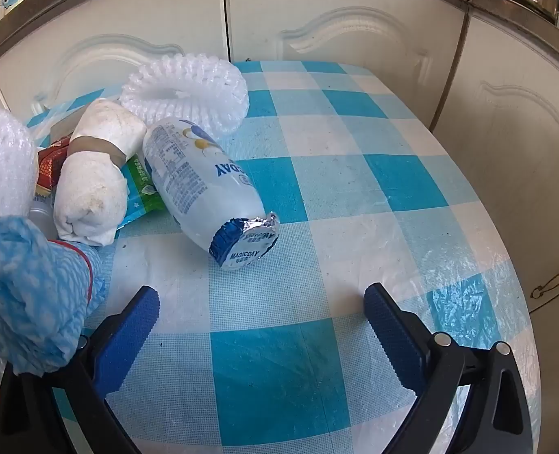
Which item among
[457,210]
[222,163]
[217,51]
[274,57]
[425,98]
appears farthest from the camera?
[425,98]

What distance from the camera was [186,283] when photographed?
4.46 inches

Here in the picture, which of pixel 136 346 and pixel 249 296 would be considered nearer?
pixel 136 346

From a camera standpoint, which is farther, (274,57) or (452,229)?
(274,57)

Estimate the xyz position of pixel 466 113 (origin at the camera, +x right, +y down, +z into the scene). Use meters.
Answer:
(0.352, -0.203, 0.331)

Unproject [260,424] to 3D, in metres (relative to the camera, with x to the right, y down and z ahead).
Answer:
(-0.006, 0.081, 0.079)

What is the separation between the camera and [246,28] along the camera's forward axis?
249 millimetres

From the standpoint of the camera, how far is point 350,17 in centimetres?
24.8

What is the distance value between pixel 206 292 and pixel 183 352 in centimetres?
3.1

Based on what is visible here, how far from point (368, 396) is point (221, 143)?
7.14 inches

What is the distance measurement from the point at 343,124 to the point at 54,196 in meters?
0.224

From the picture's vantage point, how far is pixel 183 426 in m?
0.074

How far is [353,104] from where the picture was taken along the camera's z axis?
0.223m

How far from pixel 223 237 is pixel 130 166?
0.318 ft

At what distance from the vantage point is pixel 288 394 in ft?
0.288

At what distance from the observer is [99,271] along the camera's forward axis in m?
0.105

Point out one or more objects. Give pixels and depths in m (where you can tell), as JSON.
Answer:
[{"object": "taped roll", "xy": [95, 176], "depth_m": 0.093}, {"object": "bottle", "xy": [201, 185], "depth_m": 0.095}, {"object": "blue cloth", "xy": [30, 295]}]

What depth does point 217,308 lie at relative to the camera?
108mm
